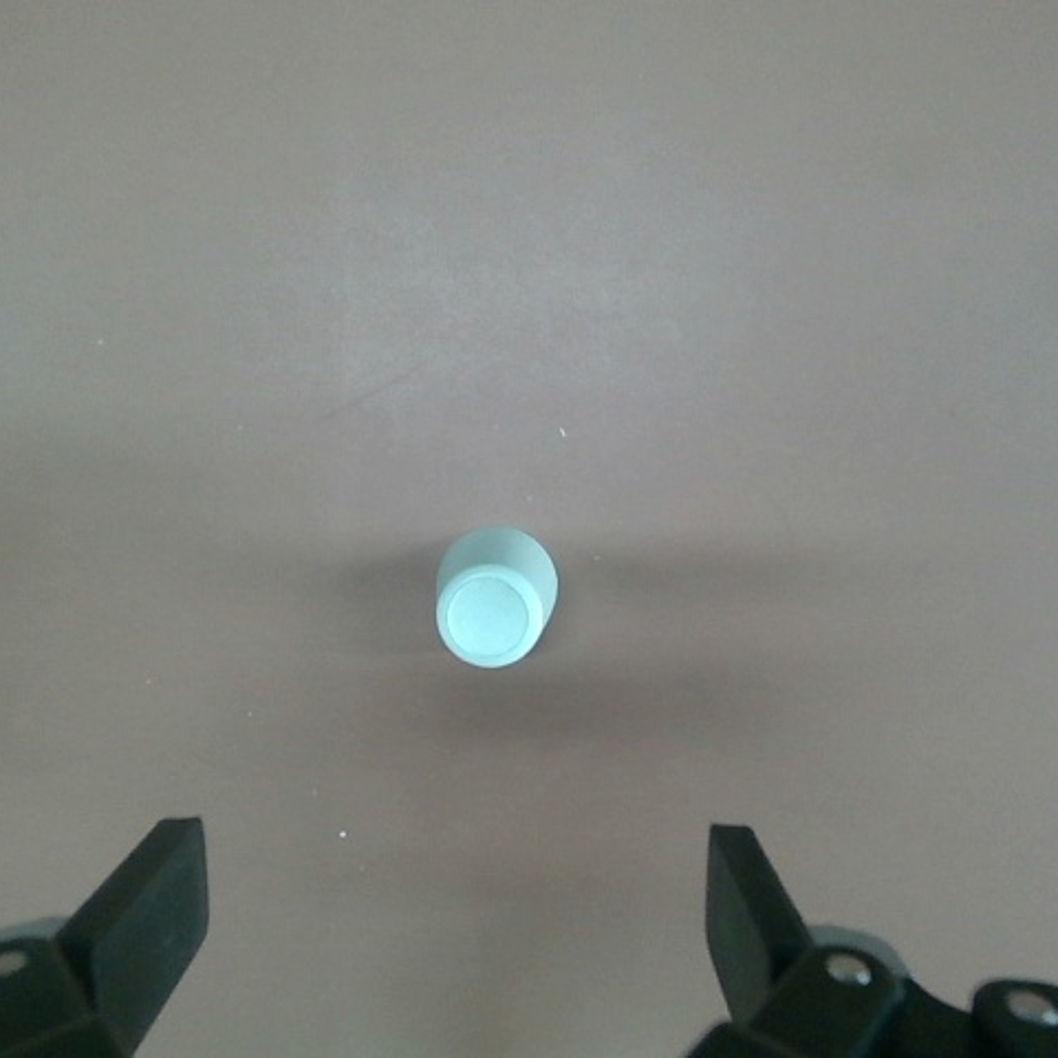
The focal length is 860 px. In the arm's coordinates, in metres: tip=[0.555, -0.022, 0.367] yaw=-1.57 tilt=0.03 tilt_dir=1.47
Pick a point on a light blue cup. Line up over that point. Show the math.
Light blue cup: pixel (499, 583)
Going straight down, the gripper lands at: (511, 584)
Offset right in the picture ≈ -0.007 m
Offset up in the picture ≈ 0.001 m
Picture right, in the arm's axes = (cos(yaw), sin(yaw)) = (cos(-1.57), sin(-1.57)) = (0.001, -1.000)
Picture up, in the arm's axes = (-sin(yaw), cos(yaw)) = (1.000, 0.001)
Move = offset right × picture right + offset up × picture up = -0.007 × (0.001, -1.000) + 0.001 × (1.000, 0.001) = (0.001, 0.007) m
Target = tip + move = (0.555, -0.022) + (0.001, 0.007) = (0.556, -0.015) m
Length of the move = √(0.001² + 0.007²) = 0.007 m
Already lined up (within 0.02 m)? 0.007 < 0.02, so yes
